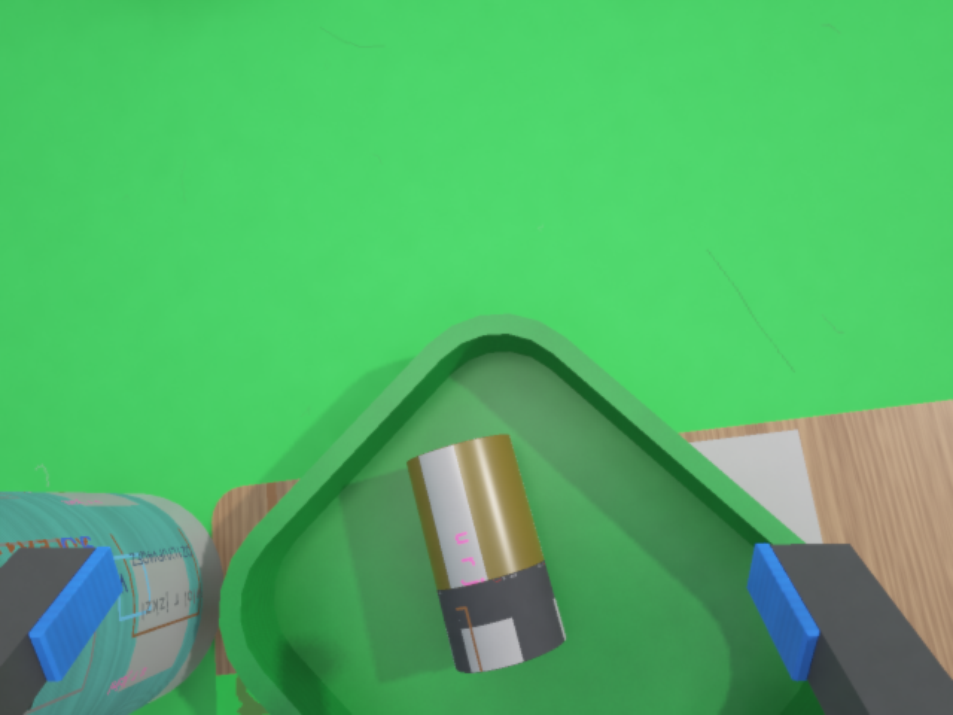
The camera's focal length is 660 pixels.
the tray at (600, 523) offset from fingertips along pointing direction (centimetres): 8.6
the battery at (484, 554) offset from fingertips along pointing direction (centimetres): 5.7
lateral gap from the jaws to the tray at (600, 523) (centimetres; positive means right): 4.6
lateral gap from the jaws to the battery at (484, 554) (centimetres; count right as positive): 0.9
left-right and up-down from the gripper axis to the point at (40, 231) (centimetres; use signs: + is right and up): -16.3, 1.7
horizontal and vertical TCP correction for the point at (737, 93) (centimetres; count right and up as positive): 10.2, 6.6
